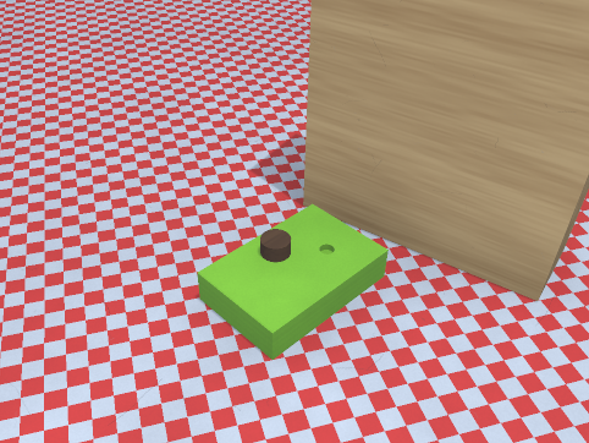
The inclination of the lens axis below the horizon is 38°.
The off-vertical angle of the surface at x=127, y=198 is 90°.
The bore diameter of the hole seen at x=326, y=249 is 7 millimetres.
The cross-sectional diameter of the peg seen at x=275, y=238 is 14 millimetres.
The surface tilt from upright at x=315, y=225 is 90°.
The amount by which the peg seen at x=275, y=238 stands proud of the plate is 8 millimetres.
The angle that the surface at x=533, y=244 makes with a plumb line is 0°.
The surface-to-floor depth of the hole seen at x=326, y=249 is 3 millimetres.
